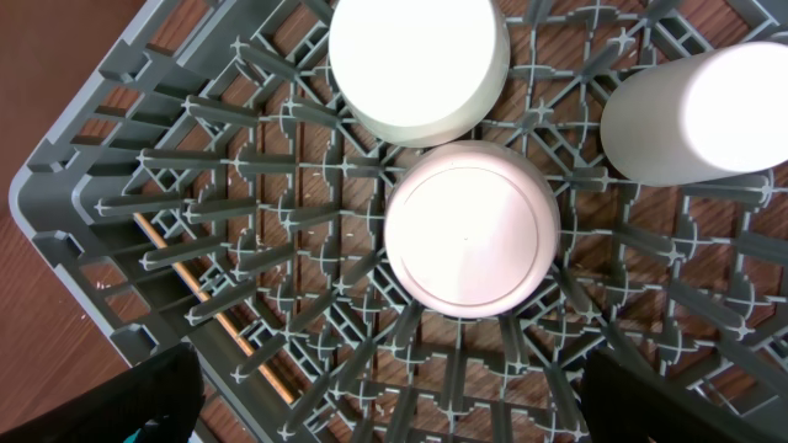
Q: Assuming camera axes x right, y down, z forward, what's the position vector of the white cup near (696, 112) with respect to the gripper fingertips, in m?
A: 0.140, -0.084, 0.086
